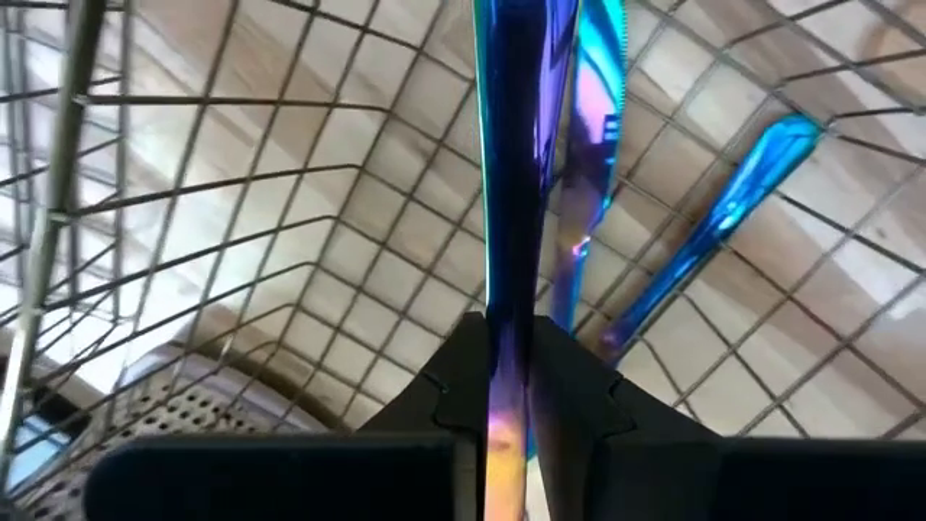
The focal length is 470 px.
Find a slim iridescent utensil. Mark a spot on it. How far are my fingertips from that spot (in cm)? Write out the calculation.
Where the fingertips would meet: pixel (509, 345), depth: about 11.0 cm
Slim iridescent utensil: pixel (786, 143), depth: about 18.2 cm
Forward = object depth - fingertip depth = 18.2 - 11.0 = 7.2 cm
Right of the fingertips: about 11.6 cm
Down from the fingertips: about -6.6 cm
Straight-line distance = sqrt(forward^2 + right^2 + down^2) = sqrt(7.2^2 + 11.6^2 + (-6.6)^2) = 15.2 cm
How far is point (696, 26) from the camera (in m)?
0.18
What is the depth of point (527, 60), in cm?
8.0
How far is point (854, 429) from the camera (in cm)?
23.0
